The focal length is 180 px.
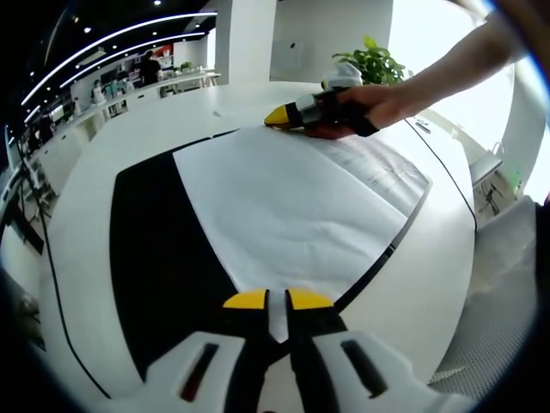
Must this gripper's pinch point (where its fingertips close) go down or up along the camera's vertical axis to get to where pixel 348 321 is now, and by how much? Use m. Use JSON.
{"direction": "down", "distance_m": 0.027}

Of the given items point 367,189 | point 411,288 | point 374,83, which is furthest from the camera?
point 374,83

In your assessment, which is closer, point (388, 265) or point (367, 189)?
point (388, 265)

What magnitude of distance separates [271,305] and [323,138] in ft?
0.883

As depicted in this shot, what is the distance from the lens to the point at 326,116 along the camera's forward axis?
0.261 meters

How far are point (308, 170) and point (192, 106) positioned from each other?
48.7cm

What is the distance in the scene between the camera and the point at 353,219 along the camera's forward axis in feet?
0.555

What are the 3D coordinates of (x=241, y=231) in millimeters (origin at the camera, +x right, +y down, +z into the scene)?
(-32, 22, 158)

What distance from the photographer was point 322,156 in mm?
247

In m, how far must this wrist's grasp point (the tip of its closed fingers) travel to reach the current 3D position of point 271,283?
0.013

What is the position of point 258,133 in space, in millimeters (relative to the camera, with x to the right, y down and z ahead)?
(-32, -124, 291)

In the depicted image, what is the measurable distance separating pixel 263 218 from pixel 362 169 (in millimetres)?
161

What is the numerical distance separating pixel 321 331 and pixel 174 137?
0.379 metres

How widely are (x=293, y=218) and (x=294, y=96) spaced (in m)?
0.609

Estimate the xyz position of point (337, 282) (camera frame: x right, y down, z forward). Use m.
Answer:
(0.047, 0.059, 0.127)

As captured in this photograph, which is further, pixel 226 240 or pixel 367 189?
pixel 367 189

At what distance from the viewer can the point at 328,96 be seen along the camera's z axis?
24.2 cm

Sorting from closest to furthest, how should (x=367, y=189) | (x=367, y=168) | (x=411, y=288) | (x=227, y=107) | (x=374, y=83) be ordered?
(x=411, y=288) < (x=367, y=189) < (x=367, y=168) < (x=227, y=107) < (x=374, y=83)

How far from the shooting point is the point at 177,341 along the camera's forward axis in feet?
0.283

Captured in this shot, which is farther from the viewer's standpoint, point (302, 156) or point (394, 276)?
point (302, 156)

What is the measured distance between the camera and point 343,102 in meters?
0.238

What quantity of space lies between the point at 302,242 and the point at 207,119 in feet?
1.211

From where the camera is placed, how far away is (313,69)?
2275mm

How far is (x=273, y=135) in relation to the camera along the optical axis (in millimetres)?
286

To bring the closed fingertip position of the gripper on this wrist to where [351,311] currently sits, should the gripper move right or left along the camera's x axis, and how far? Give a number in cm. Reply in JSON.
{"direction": "right", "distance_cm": 5.3}

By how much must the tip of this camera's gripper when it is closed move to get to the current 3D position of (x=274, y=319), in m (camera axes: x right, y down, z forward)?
(-0.005, 0.018, -0.009)

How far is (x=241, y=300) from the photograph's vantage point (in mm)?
92
